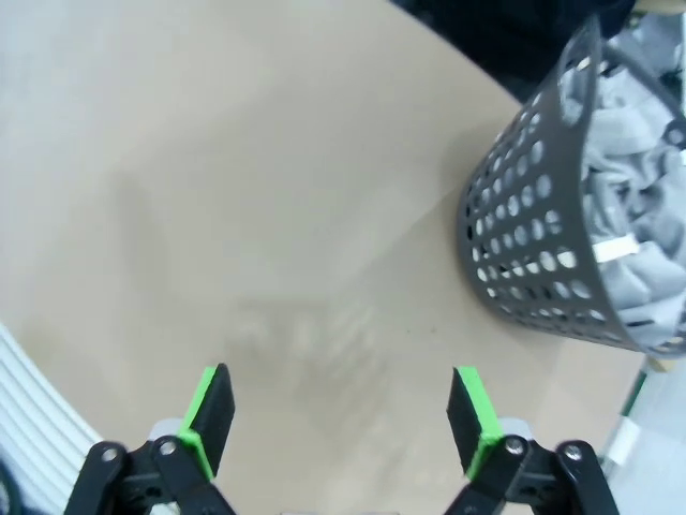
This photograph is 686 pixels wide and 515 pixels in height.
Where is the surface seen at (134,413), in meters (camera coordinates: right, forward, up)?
(-0.194, 0.307, -0.134)

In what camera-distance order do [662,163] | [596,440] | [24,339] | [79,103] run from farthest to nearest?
[596,440], [79,103], [24,339], [662,163]

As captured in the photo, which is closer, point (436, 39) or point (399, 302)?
point (399, 302)

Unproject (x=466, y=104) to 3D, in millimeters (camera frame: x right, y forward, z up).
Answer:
(144, 413, 192)

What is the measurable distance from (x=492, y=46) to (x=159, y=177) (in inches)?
17.21

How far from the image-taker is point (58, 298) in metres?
0.305

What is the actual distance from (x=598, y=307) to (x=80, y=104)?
50.7 cm

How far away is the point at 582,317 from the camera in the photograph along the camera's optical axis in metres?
0.226

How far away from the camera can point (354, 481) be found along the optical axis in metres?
0.337

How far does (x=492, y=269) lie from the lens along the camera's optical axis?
31.9 cm

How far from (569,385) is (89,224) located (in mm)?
550

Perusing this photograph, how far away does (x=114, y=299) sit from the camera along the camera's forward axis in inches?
12.50

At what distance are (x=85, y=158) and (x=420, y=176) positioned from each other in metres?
0.351

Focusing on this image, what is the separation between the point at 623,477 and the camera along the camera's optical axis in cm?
112.4

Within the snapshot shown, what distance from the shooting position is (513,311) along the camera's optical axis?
0.328 metres

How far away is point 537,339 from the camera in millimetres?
391

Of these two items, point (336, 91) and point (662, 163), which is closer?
point (662, 163)

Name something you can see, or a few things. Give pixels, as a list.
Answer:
- black mesh basket (525,248)
